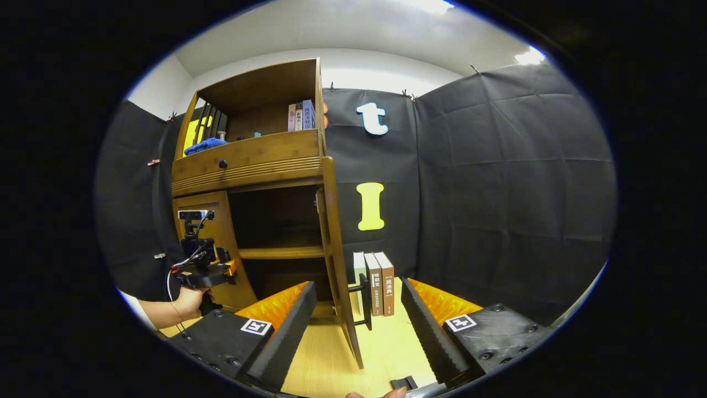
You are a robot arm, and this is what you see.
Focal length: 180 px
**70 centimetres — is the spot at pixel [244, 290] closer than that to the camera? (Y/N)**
Y

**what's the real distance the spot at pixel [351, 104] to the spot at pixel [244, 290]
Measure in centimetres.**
~129.4 centimetres

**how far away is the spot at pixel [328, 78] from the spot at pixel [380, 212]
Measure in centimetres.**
Roughly 119.9 centimetres in a straight line.

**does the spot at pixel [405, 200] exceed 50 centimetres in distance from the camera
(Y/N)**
Y

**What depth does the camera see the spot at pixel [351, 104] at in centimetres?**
103.4 centimetres or so.

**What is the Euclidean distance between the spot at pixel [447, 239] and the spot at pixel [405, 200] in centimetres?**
That's roughly 39.7 centimetres.

